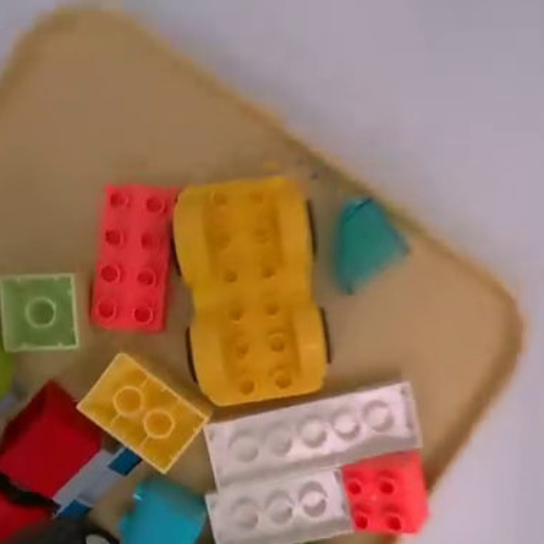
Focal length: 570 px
> What's the as-the-crow-flies distance from the yellow wheeled chassis at x=251, y=292 to the small yellow brick at x=146, y=411 (cm)?
7.2 cm
> How wide do my fingers need to spread to hold the small yellow brick at x=146, y=411 (cm)?
5.0 cm
> Tell me the distance between the camera and the red brick at x=133, y=257. I need it in cm.
26.0 cm
